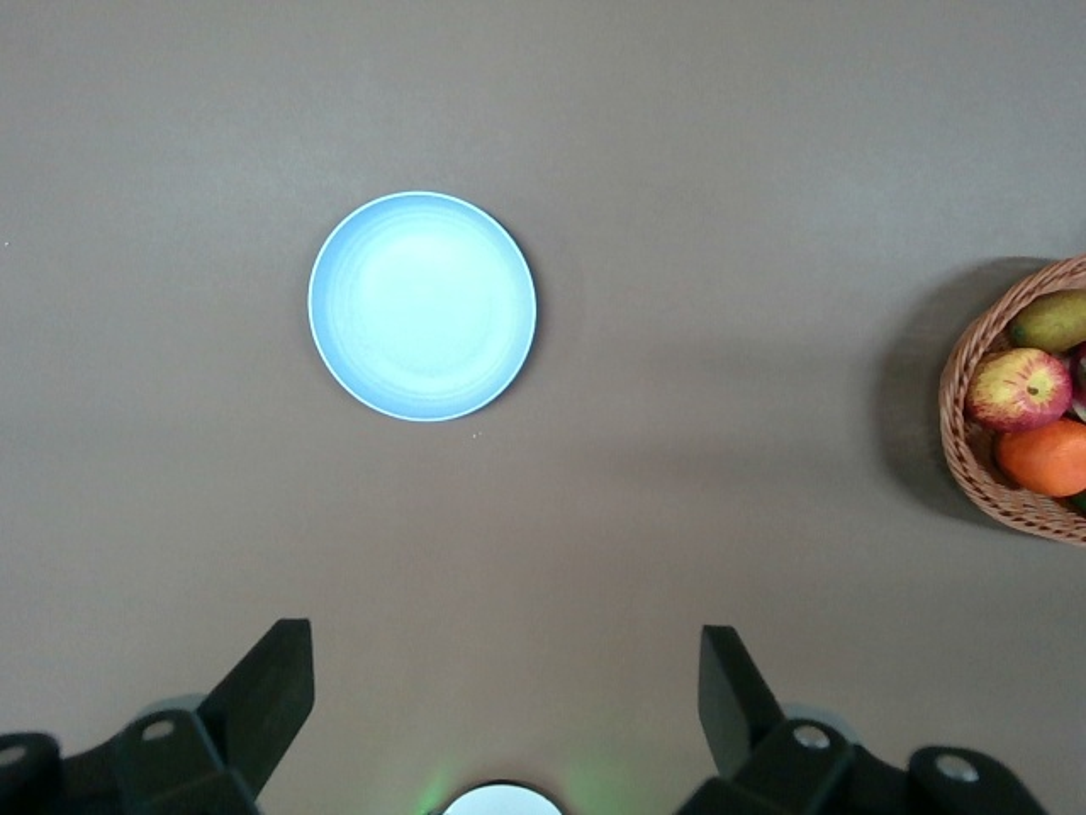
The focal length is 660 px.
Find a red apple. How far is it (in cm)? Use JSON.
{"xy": [1018, 387], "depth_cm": 52.8}
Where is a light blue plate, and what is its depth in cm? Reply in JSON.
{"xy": [423, 306], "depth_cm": 59.1}
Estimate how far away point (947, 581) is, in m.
0.65
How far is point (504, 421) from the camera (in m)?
0.62
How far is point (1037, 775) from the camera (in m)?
0.69
